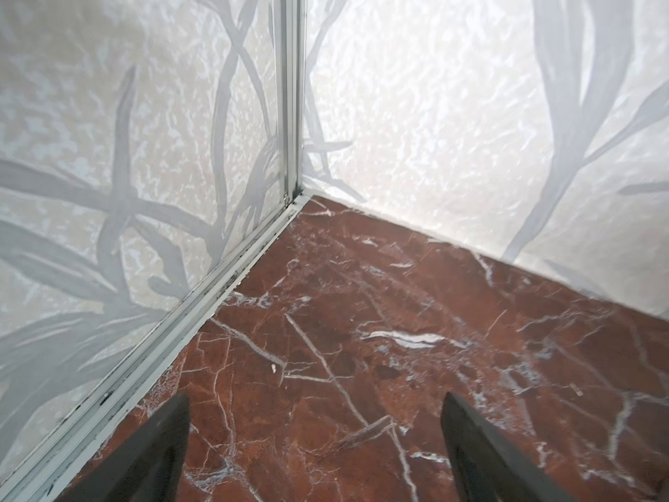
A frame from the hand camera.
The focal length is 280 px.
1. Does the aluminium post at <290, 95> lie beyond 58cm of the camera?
No
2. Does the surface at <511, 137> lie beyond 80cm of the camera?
No
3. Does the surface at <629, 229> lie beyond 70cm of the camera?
No
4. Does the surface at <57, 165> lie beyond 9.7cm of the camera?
Yes
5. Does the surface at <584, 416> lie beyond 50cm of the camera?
No
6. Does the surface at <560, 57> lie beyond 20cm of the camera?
Yes
